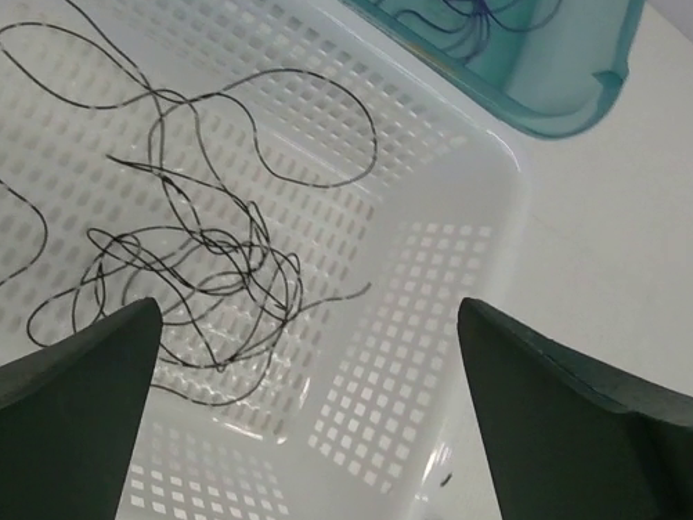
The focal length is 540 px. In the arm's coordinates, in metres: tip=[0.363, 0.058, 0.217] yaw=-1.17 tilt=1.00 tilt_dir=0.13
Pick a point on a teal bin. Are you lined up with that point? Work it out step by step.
Teal bin: pixel (559, 115)
Where the gripper would land if lowered straight down: (170, 299)
Error right in the picture ≈ 0.252 m
Error up in the picture ≈ 0.127 m
Picture right, in the arm's axes = (cos(yaw), sin(yaw)) = (cos(-1.17), sin(-1.17)) = (0.390, -0.921)
Picture up, in the arm's axes = (-sin(yaw), cos(yaw)) = (0.921, 0.390)
Move = error right · picture right + error up · picture up = 0.252 · (0.390, -0.921) + 0.127 · (0.921, 0.390) = (0.215, -0.183) m
Target = tip + move = (0.363, 0.058) + (0.215, -0.183) = (0.578, -0.125) m
Length of the move = √(0.215² + (-0.183)²) = 0.282 m
Lined up (within 0.02 m)? 0.282 ≥ 0.02, so no
